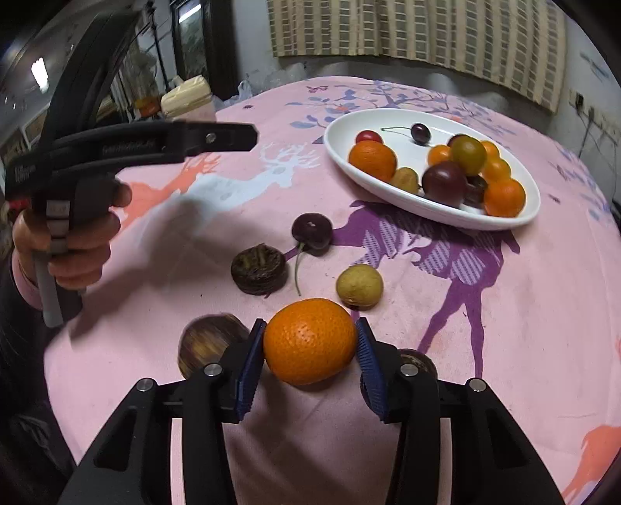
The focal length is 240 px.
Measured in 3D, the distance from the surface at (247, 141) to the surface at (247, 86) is 1330mm.
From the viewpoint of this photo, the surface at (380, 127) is 288mm away.
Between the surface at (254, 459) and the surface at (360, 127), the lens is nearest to the surface at (254, 459).
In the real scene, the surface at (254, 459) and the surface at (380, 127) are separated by 375mm, point to point.
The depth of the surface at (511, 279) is 141mm.
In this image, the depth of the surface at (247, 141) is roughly 131mm.
